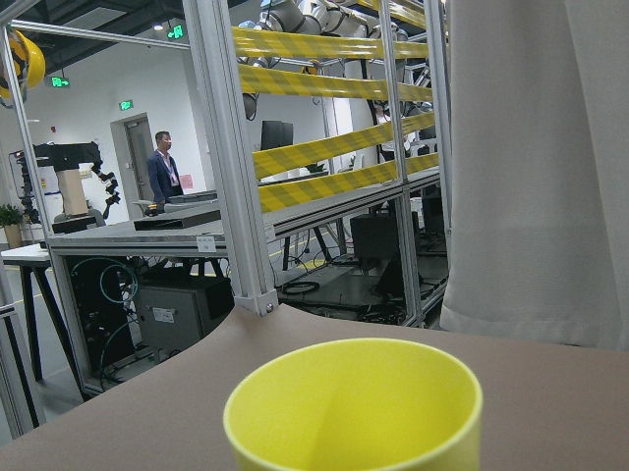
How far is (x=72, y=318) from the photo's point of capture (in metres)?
2.051

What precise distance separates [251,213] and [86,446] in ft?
0.801

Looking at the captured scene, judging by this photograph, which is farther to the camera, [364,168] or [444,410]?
[364,168]

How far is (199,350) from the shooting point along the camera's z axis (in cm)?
42.2

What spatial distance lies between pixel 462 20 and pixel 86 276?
1931 millimetres

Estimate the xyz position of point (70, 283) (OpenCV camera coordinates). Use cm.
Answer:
(-108.8, 20.4, 203.0)

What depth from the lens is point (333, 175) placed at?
5.829ft

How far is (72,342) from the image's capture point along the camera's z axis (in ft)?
6.831

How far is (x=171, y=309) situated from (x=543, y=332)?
5.070ft

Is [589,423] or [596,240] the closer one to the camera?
[589,423]

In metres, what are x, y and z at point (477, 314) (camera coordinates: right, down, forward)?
(0.329, 0.157, 0.924)

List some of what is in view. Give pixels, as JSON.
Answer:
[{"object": "dark jacket", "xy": [163, 175]}]

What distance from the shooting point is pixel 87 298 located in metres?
2.128

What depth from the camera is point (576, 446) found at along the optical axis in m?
0.237

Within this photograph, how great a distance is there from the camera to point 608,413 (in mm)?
258

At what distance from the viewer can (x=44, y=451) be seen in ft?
1.001

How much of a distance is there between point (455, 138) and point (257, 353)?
25.86 inches

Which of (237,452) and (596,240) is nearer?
(237,452)
